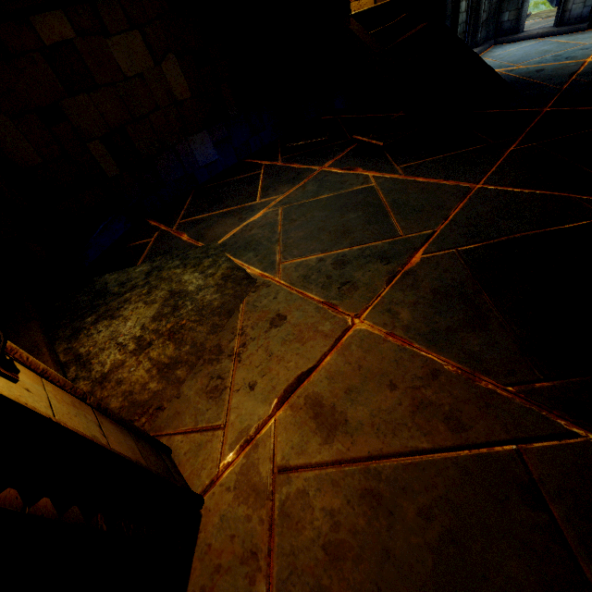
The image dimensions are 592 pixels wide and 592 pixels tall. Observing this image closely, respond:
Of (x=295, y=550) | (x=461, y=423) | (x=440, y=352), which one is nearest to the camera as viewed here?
(x=295, y=550)

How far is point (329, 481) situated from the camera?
196 centimetres

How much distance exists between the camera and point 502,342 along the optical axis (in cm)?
233

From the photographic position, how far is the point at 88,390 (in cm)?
285

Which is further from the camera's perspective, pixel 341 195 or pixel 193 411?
pixel 341 195

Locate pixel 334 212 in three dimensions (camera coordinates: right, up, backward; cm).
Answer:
(57, 124, -439)

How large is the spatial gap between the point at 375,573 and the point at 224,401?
5.10 ft

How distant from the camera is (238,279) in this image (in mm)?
3750

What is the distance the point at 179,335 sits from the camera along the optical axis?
3.17 meters

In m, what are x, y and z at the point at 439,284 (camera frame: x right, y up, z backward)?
(1.41, 0.11, -2.91)

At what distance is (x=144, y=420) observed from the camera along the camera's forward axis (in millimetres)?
2635

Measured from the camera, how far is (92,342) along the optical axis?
3279mm

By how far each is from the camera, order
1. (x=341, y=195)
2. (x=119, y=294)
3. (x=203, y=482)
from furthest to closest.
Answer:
(x=341, y=195), (x=119, y=294), (x=203, y=482)

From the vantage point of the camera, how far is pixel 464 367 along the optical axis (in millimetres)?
2268

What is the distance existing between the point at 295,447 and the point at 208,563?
833 mm

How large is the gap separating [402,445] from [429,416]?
0.28 metres

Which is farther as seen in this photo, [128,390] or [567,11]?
[567,11]

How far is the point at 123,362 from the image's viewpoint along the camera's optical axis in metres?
3.03

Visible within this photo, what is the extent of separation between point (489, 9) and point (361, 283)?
10.7m

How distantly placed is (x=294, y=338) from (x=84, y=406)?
171 cm

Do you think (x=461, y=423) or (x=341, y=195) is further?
(x=341, y=195)

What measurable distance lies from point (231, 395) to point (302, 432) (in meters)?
0.74

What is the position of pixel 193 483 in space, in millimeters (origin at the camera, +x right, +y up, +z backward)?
(-749, -1373, -2170)
